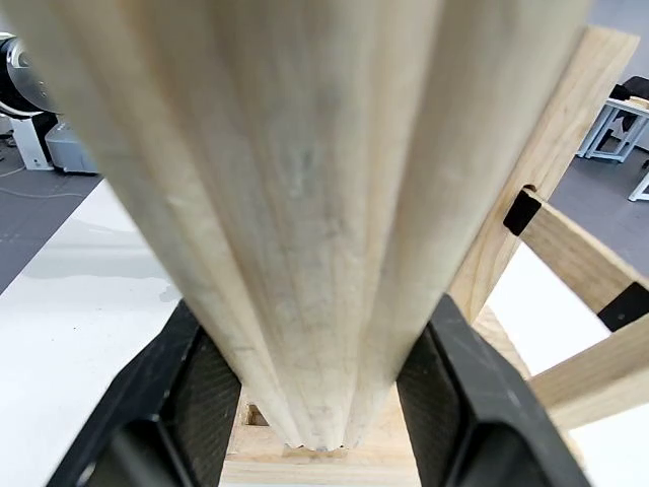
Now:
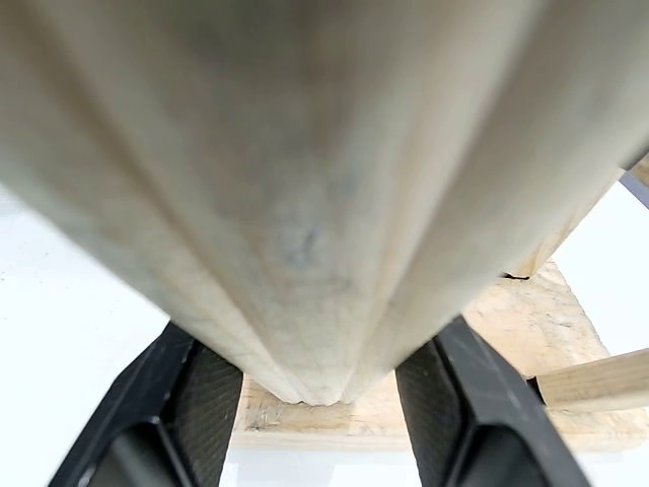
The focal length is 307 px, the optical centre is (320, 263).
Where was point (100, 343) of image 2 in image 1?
hidden
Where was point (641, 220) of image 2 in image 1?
[542, 265]
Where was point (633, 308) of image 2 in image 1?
[540, 320]
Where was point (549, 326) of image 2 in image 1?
[481, 328]
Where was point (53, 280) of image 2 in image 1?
[134, 318]
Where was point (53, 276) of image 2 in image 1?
[133, 315]
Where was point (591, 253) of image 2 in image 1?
[509, 287]
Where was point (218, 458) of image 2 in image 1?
on the gripper
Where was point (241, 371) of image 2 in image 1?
on the gripper
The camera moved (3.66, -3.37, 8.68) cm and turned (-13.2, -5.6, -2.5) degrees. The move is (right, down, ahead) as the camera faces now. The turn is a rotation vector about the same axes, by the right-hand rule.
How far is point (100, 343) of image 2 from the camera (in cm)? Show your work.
Same point in image 1: hidden, so can't triangulate
Estimated depth ≈ 17.2 cm
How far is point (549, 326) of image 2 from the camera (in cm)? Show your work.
Same point in image 1: (481, 328)
Lens distortion: small
Corrected for the turn = (481, 328) rotated by (13.2, 5.6, 2.5) degrees = (515, 266)
Shift in y = 266 − 326 = -60 px
Pixels from centre = 266 − 263 = 3 px
Depth = (focal length × move down − pixels from centre × move ahead) ÷ shift = (307 × (-3.37) − 3 × 8.68) ÷ (-60) = (-1034.59 − 26.04) ÷ (-60) = -1060.63 ÷ (-60) = 17.7 cm
